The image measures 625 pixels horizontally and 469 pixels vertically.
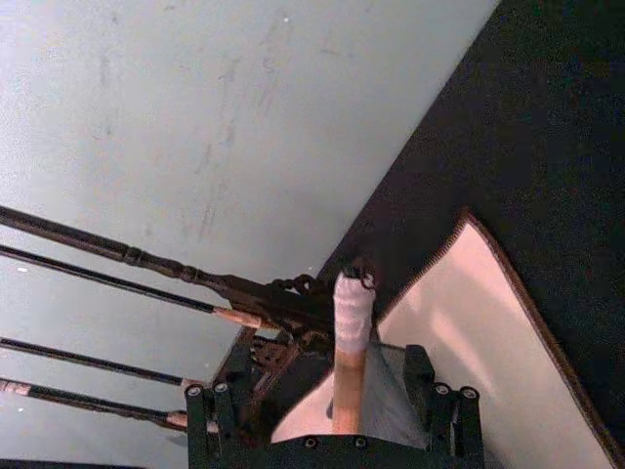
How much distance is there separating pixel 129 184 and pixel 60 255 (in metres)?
0.16

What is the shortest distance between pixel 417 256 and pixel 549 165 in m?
0.12

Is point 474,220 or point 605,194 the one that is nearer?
point 605,194

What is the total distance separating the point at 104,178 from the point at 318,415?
1.104 feet

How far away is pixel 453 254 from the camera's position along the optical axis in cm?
26.3

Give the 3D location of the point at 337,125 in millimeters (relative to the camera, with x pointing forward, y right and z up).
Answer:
(385, 27, 109)

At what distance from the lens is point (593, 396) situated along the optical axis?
0.523 feet

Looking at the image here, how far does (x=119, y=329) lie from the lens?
0.60 metres

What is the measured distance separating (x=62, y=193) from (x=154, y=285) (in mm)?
168

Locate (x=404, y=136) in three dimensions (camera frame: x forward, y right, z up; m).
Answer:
(0.393, 0.097, 0.101)

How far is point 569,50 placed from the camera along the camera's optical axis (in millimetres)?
227

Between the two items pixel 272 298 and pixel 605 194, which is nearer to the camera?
pixel 605 194

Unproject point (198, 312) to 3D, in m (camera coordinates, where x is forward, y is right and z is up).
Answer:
(0.572, -0.166, -0.115)

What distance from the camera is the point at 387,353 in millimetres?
241

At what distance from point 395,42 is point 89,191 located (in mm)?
356

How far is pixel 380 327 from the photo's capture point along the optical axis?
0.33m

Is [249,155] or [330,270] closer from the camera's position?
[249,155]

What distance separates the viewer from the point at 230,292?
288mm

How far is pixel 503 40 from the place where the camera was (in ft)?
0.95

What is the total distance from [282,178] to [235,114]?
85 mm

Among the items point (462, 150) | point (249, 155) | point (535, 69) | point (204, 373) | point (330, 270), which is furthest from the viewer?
point (204, 373)

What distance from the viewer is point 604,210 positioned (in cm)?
17.9

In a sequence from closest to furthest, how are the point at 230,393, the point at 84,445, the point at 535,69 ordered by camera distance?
the point at 230,393
the point at 535,69
the point at 84,445
